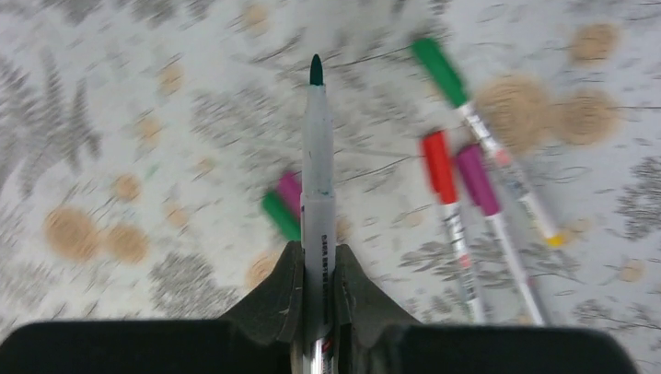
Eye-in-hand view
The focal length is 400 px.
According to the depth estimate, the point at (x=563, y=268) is 9.5 inches from the camera.
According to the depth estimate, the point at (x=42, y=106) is 9.8 inches from the camera.
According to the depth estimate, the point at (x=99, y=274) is 10.7 inches from the camera.
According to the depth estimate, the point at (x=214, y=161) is 9.7 inches from the camera.
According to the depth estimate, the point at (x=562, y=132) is 8.8 inches from the camera.
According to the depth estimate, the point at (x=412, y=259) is 9.8 inches from the camera.
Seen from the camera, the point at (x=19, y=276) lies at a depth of 11.0 inches.
